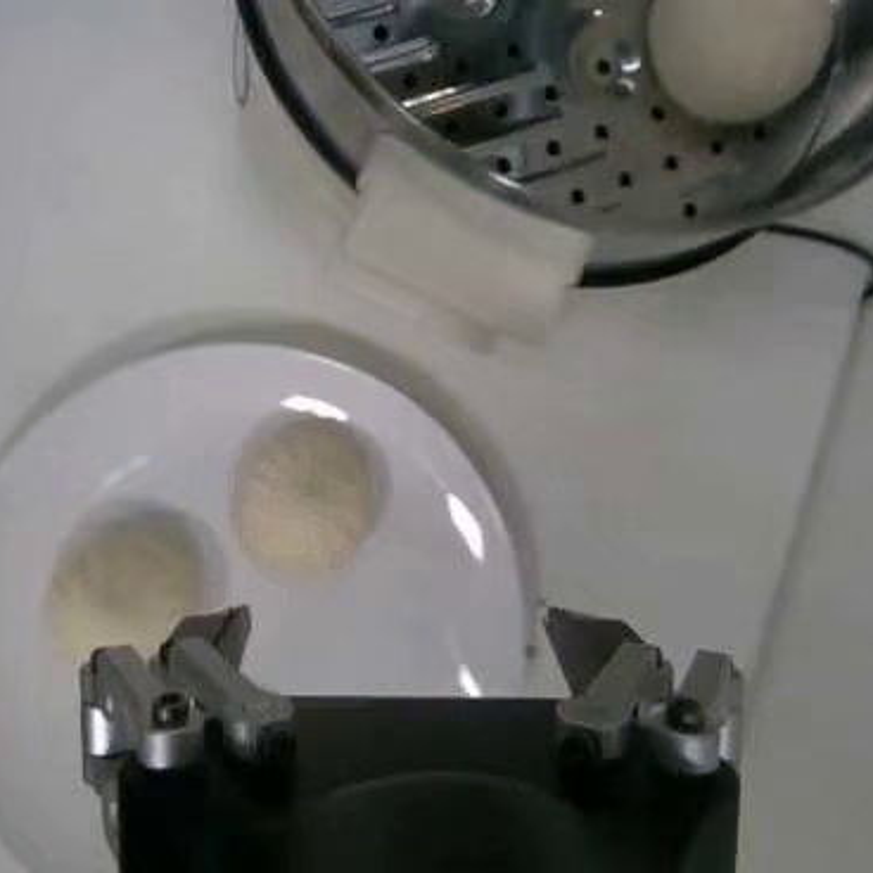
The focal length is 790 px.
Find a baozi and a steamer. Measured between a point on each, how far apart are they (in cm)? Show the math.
Baozi: pixel (743, 53), depth ≈ 31.7 cm
Steamer: pixel (549, 150), depth ≈ 33.9 cm
Gap across the image ≈ 8.1 cm
Depth gap = 33.9 - 31.7 = 2.2 cm
Distance = √(gap across the image² + depth gap²) = √(8.1² + 2.2²) = 8.4 cm
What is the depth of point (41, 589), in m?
0.416
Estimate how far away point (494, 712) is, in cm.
16.3
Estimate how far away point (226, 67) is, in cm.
46.1
